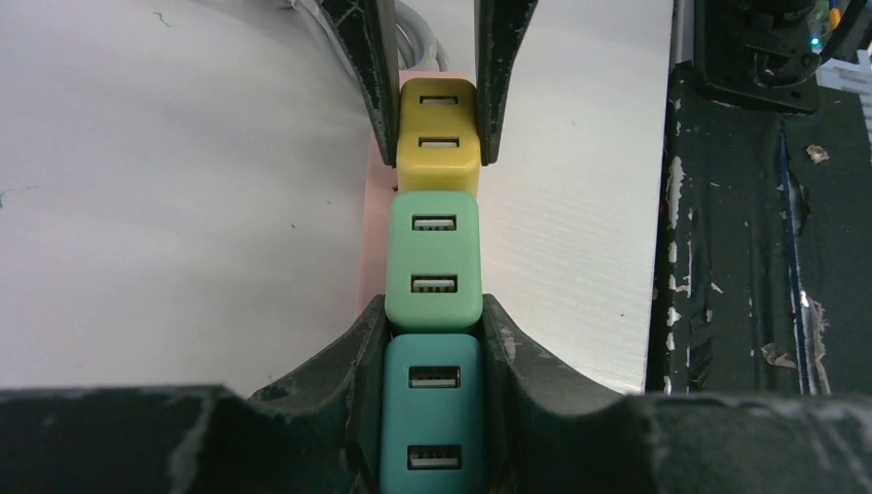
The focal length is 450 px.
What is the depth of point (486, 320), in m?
0.115
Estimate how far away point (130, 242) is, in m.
0.203
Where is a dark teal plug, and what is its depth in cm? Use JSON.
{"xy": [434, 386], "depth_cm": 10.7}
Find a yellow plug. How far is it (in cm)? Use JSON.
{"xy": [437, 146], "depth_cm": 13.4}
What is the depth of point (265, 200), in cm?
21.7
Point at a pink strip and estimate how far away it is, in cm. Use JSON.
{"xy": [373, 196], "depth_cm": 18.5}
